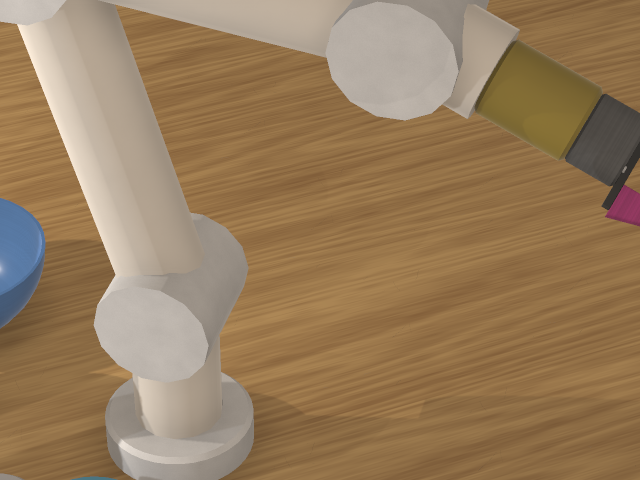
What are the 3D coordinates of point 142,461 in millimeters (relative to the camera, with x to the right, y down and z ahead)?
(-145, 182, 1583)

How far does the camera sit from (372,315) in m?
1.779

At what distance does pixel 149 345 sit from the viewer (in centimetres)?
151.8

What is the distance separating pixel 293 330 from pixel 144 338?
0.892 feet

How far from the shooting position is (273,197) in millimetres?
1928

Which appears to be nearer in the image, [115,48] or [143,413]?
[115,48]

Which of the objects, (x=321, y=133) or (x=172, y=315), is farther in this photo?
(x=321, y=133)

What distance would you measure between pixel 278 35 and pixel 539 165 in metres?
0.664

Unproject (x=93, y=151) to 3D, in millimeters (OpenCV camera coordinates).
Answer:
(-169, -66, 1438)

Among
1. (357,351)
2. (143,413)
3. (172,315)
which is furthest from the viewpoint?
(357,351)

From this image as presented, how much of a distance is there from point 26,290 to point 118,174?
0.298 meters

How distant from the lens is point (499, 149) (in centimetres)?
199.7

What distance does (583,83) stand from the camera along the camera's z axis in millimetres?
1352

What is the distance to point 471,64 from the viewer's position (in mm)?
1342

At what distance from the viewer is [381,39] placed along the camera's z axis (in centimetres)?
133.5

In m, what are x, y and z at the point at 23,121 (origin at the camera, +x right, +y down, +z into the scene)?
(-0.313, -0.125, 2.038)

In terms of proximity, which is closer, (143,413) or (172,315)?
(172,315)

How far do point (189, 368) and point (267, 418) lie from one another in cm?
16.6

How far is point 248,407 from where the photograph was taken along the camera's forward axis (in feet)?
5.335

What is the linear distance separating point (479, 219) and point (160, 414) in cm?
45.8

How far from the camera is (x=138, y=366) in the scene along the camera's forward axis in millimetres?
1535

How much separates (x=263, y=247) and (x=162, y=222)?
1.279 feet

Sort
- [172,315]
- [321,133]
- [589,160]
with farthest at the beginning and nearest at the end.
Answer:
[321,133], [172,315], [589,160]
